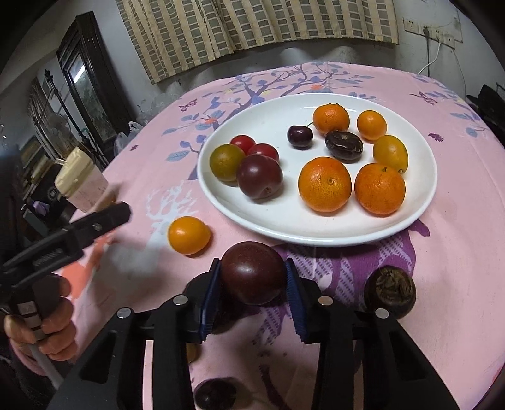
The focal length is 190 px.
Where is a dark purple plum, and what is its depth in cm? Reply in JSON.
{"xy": [252, 272], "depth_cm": 10.4}
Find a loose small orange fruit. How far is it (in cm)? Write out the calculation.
Pixel: (188, 234)
Edge pixels: (175, 251), (201, 220)
Apparent size = sqrt((201 - 175)^2 + (251 - 220)^2) = 40 px
Physical size: about 3.5 cm
Depth = focal length * physical size / apparent size = 190 * 3.5 / 40 = 16.6 cm
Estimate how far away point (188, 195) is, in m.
0.223
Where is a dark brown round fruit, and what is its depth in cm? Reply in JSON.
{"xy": [389, 293], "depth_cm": 8.8}
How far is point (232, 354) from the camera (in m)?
0.110
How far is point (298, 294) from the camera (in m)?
0.084
